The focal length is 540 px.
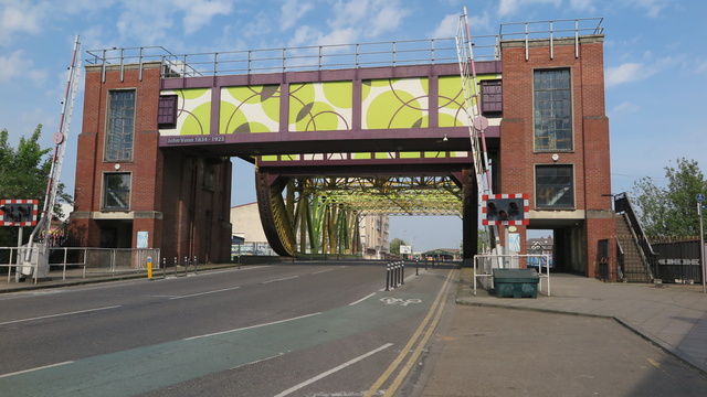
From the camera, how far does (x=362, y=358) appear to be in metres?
8.09

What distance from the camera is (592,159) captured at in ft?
85.3

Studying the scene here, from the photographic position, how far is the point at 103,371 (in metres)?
6.87

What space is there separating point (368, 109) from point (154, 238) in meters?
13.5

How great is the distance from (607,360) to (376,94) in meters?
22.1

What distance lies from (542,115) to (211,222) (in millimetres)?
22163

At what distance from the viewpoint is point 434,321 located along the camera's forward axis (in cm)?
1233

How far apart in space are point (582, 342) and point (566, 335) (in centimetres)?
70

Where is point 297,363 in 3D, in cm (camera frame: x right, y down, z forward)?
(-79, 233, 764)

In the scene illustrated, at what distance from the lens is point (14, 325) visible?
1024cm

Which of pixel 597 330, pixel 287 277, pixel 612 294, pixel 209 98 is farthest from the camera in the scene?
pixel 209 98

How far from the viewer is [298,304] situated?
575 inches

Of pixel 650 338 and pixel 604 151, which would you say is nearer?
pixel 650 338

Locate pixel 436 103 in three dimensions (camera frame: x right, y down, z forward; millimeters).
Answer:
(4287, -4912, 27859)

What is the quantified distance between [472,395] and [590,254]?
71.0ft

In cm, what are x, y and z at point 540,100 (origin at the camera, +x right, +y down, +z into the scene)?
(933, -487, 2700)

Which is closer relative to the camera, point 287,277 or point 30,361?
point 30,361

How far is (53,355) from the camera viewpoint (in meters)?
7.75

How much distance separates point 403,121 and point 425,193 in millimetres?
37303

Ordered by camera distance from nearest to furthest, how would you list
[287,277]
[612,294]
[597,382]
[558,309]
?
[597,382], [558,309], [612,294], [287,277]

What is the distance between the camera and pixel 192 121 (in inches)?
1189

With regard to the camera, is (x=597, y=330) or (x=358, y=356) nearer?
(x=358, y=356)

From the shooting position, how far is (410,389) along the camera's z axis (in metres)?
6.40
